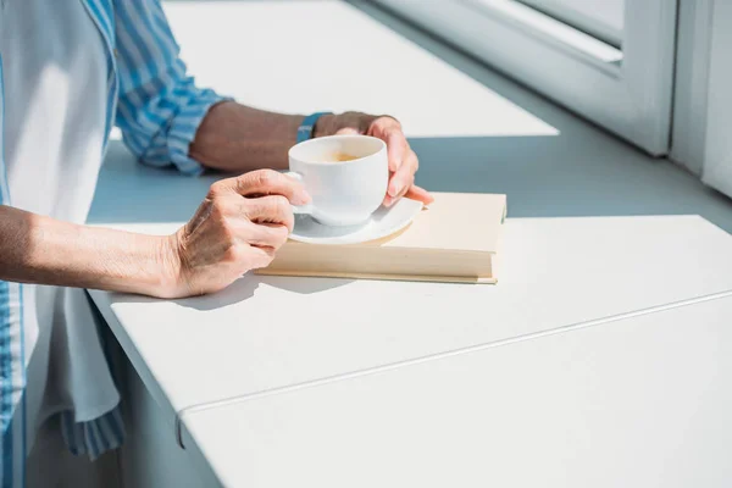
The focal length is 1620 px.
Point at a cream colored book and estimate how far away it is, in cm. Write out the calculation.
Pixel: (414, 247)
Edges: (258, 273), (499, 229)
Apparent span = √((499 - 258)² + (273 - 229)²) = 245 px
Physical span ≈ 21.1 cm
Depth = focal length × physical span / apparent span = 1620 × 21.1 / 245 = 139.5 cm
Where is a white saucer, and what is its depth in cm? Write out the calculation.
Pixel: (359, 232)
Edges: (290, 238), (419, 212)
Apparent span = √((419 - 290)² + (238 - 212)²) = 132 px
Physical span ≈ 11.4 cm
Depth = focal length × physical span / apparent span = 1620 × 11.4 / 132 = 139.9 cm
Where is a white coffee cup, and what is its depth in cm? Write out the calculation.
Pixel: (340, 177)
Edges: (289, 167), (387, 184)
Apparent span = √((387 - 289)² + (184 - 167)²) = 99 px
Physical span ≈ 8.4 cm
Depth = focal length × physical span / apparent span = 1620 × 8.4 / 99 = 137.5 cm
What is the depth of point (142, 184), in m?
1.653
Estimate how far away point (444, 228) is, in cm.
141.0
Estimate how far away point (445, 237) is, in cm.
139.2
